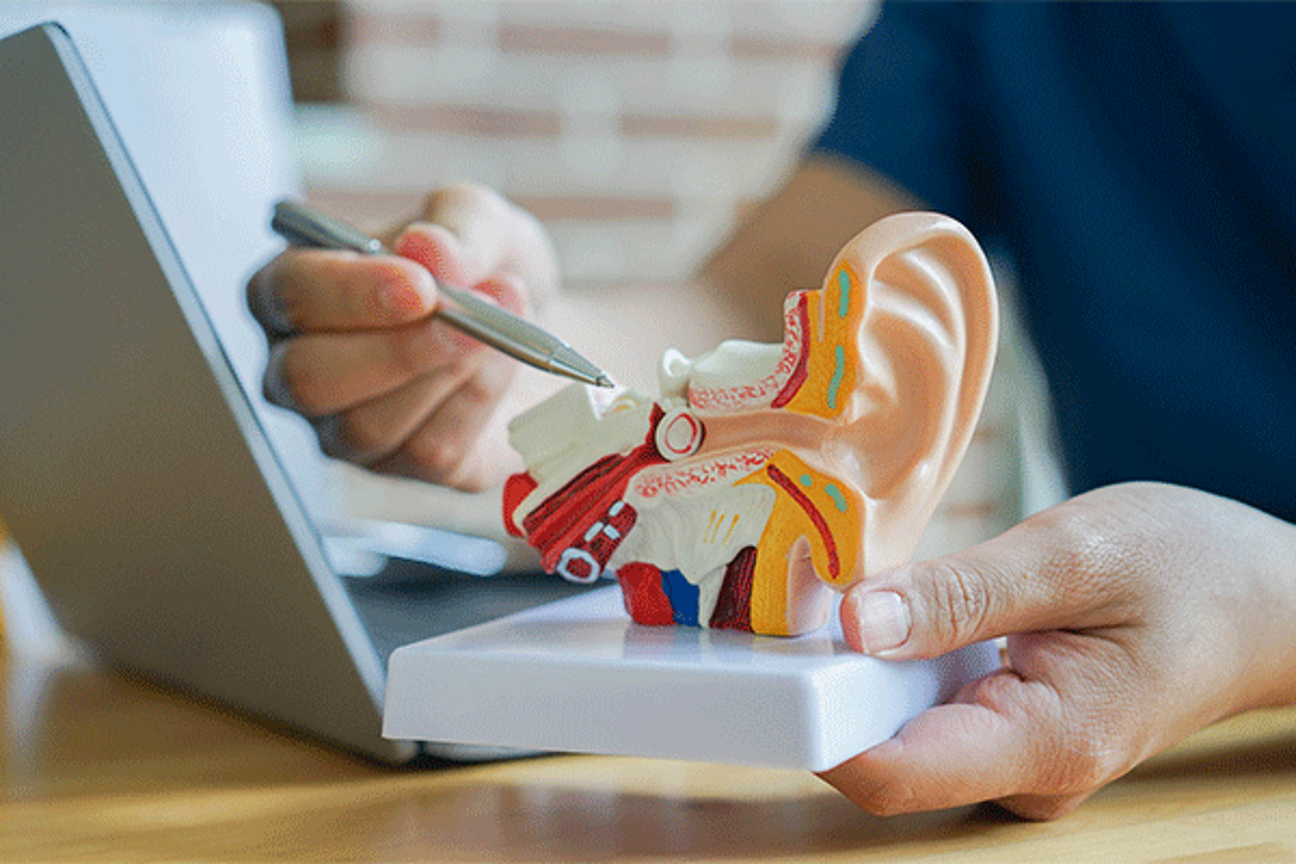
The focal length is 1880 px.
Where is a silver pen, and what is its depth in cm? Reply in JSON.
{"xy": [452, 301], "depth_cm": 61.6}
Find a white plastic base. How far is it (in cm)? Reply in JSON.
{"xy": [659, 687], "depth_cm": 47.3}
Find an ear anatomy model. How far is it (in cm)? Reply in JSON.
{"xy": [772, 443], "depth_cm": 52.1}
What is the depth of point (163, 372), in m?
0.563
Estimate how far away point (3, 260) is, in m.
0.595
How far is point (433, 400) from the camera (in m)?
0.678
